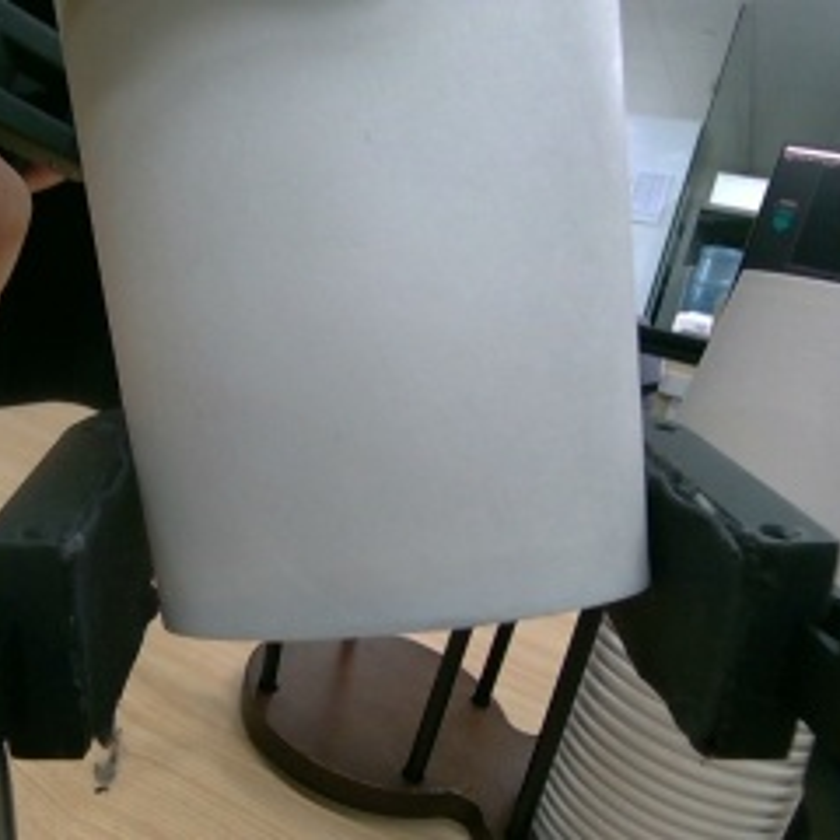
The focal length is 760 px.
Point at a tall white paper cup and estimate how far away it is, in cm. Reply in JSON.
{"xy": [355, 152], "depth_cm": 6.6}
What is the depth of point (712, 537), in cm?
7.2
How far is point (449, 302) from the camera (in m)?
0.068
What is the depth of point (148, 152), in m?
0.072
